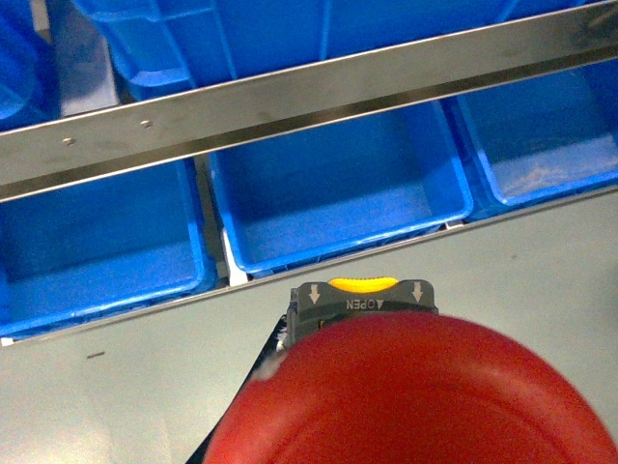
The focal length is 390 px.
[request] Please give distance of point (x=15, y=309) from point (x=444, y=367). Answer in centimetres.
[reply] 90.7 centimeters.
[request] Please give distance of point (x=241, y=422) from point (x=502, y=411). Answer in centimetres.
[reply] 4.5 centimeters.
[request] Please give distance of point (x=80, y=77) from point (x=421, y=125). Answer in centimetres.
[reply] 62.2 centimeters.
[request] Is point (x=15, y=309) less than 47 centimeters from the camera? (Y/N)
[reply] N.
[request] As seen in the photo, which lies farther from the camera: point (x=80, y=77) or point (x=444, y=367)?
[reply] Point (x=80, y=77).
